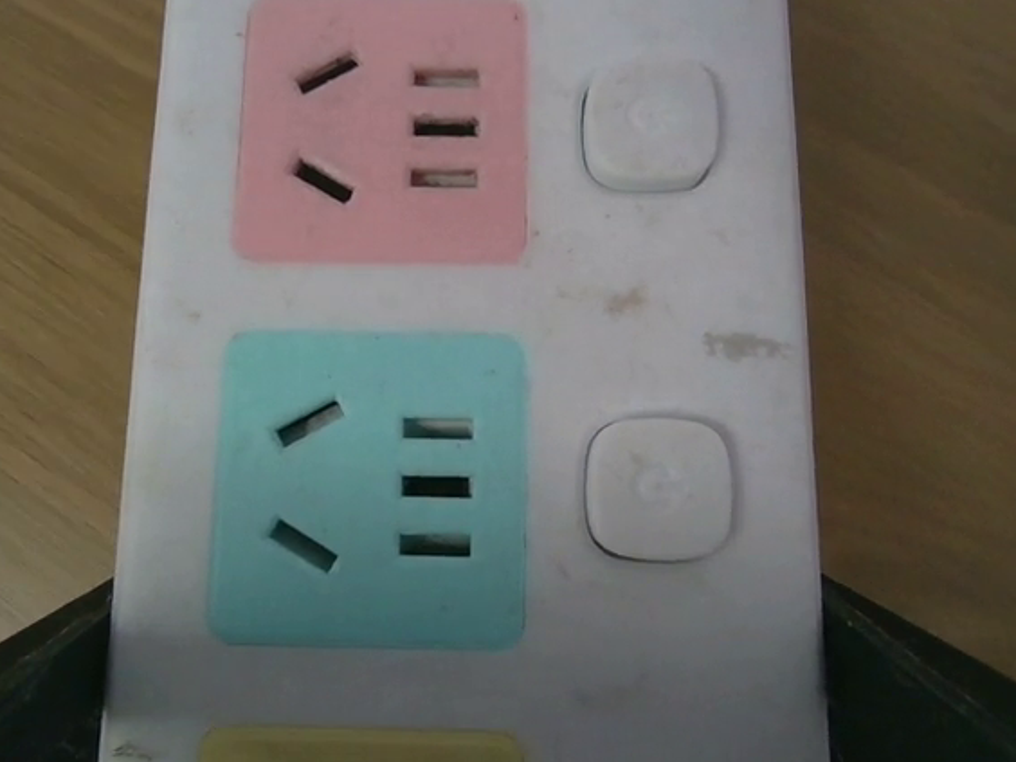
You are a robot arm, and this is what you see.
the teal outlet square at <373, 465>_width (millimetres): 33
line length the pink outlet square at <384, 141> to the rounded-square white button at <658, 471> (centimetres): 4.7
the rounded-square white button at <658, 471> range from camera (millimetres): 73
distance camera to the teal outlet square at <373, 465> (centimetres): 7.4
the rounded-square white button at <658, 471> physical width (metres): 0.015
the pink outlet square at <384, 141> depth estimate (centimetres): 8.0
